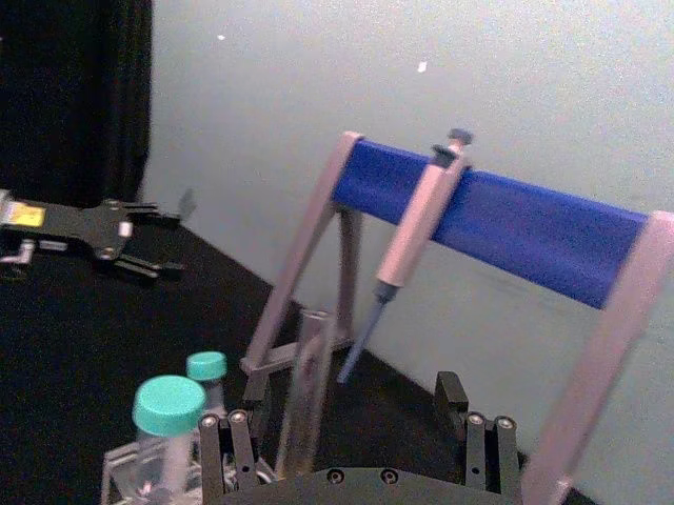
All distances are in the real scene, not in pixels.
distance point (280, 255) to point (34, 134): 59.2 cm.
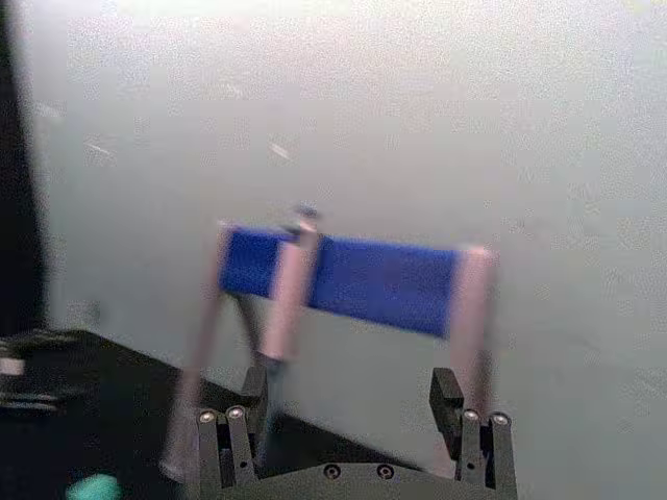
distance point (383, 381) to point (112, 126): 64.5 cm.
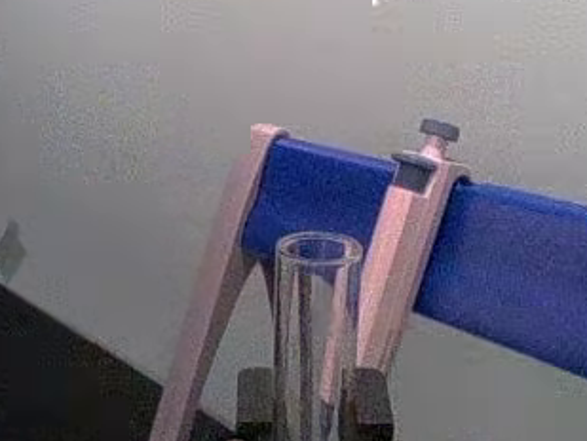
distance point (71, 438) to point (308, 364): 51.0 cm.
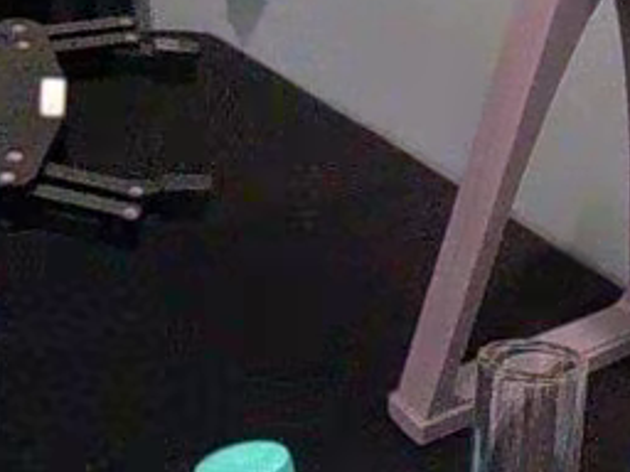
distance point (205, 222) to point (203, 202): 22.6 cm.
